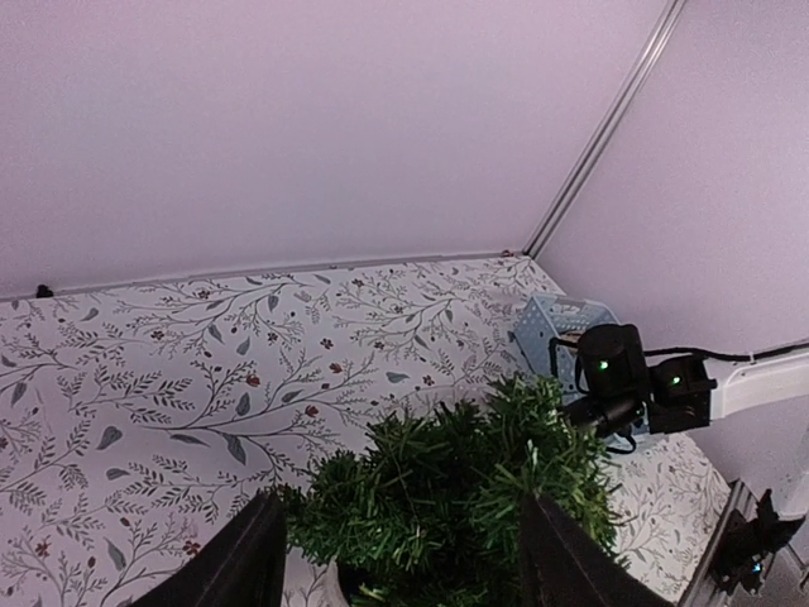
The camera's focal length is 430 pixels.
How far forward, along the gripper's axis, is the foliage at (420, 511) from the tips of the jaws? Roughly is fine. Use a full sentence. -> In the gripper's forward direction, the gap from the tips to the foliage at (420, 511) measures 7 centimetres.
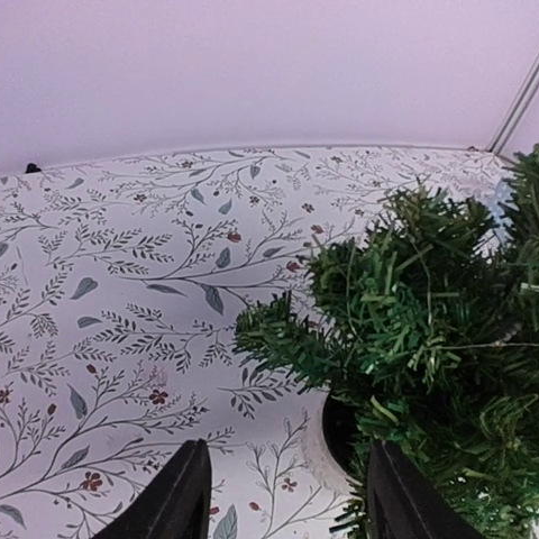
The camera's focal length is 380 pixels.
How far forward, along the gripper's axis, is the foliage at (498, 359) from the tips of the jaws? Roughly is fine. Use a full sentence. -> In the gripper's forward direction, the gap from the tips to the foliage at (498, 359) measures 5 centimetres.
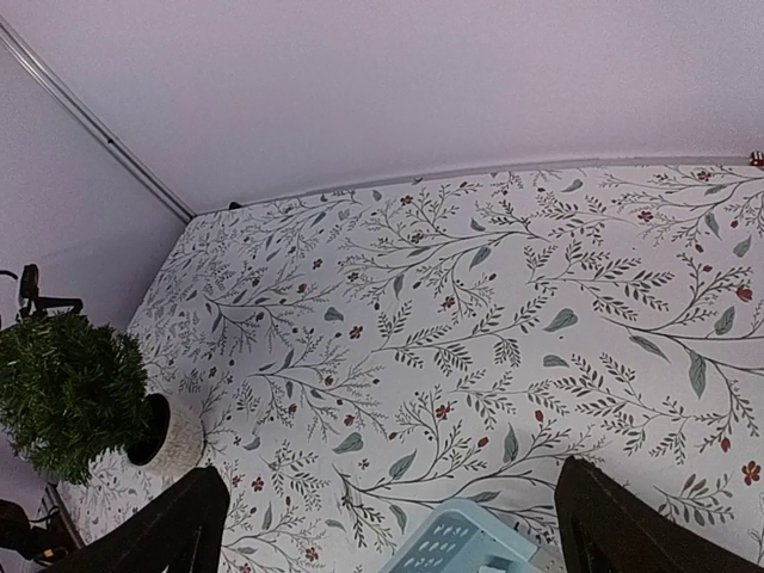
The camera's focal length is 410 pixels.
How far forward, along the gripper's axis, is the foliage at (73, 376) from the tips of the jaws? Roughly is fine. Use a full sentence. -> In the gripper's forward direction, the gap from the tips to the foliage at (73, 376) measures 17 centimetres.
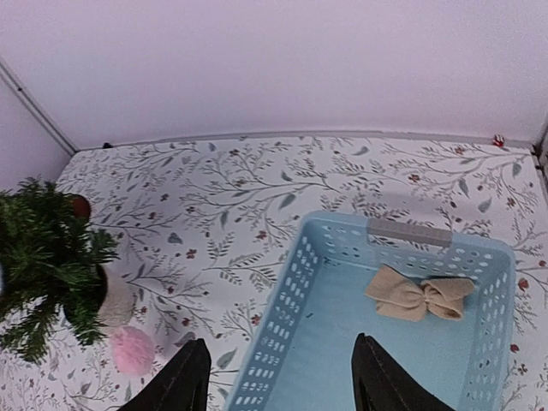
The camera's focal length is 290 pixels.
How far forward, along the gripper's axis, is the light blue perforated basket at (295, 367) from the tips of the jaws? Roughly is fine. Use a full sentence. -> In the gripper's forward direction, the gap from the tips to the light blue perforated basket at (295, 367) measures 11 centimetres.
